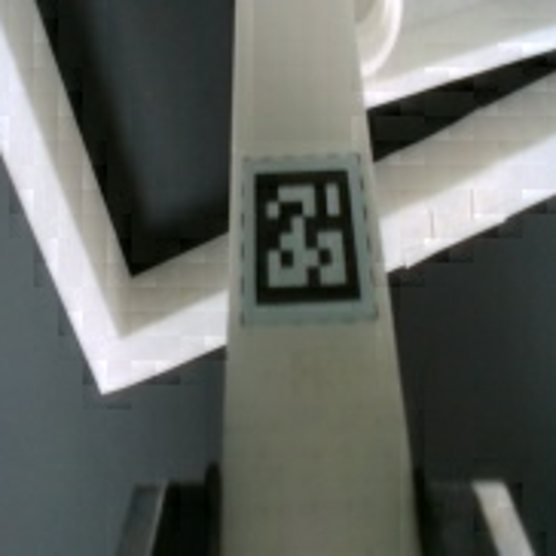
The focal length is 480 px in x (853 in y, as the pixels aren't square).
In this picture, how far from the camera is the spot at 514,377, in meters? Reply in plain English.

Relative to the camera, the spot at 514,377 sits at a depth of 0.330 meters.

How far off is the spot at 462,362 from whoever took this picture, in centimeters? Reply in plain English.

The spot at 462,362 sits 32.2 centimeters from the camera.

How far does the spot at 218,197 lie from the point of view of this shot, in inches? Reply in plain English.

In this image, the depth of the spot at 218,197 is roughly 10.6 inches.

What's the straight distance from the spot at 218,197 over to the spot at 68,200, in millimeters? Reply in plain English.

A straight line from the spot at 218,197 to the spot at 68,200 would be 77 millimeters long.

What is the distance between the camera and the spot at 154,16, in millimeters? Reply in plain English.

The camera sees the spot at 154,16 at a depth of 231 millimeters.

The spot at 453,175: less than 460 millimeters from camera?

yes

